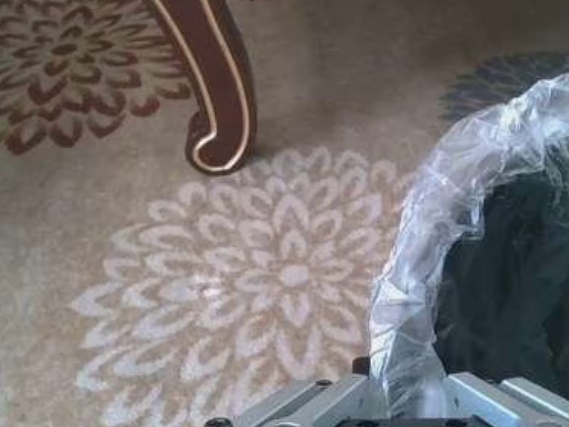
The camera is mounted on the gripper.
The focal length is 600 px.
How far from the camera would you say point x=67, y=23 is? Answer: Close to 1.175 m.
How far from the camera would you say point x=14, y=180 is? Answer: Close to 0.831 m.
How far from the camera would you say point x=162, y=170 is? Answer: Close to 0.818 m.
